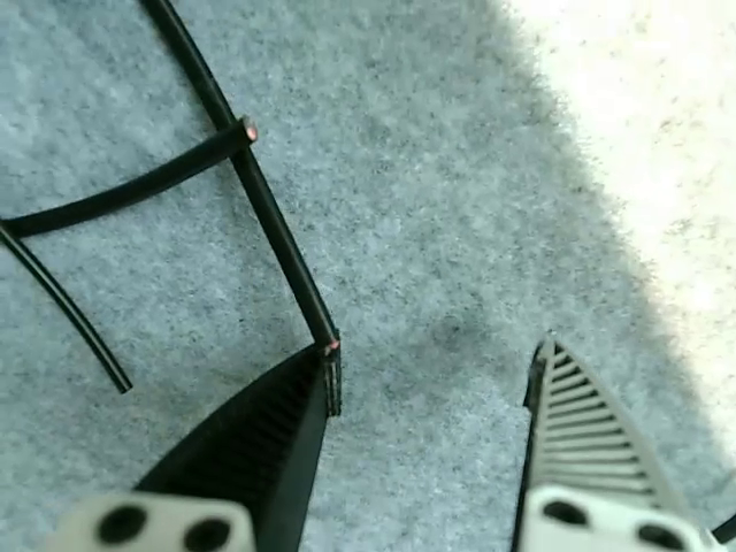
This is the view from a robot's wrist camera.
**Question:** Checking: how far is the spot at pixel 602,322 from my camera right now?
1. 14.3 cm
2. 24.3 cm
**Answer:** 1.

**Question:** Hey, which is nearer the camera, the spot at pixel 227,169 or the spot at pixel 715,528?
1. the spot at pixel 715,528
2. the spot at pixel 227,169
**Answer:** 2.

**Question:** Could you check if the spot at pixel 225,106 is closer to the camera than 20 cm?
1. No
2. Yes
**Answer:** 2.

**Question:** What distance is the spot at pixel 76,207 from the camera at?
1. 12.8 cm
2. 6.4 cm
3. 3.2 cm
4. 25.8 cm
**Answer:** 1.

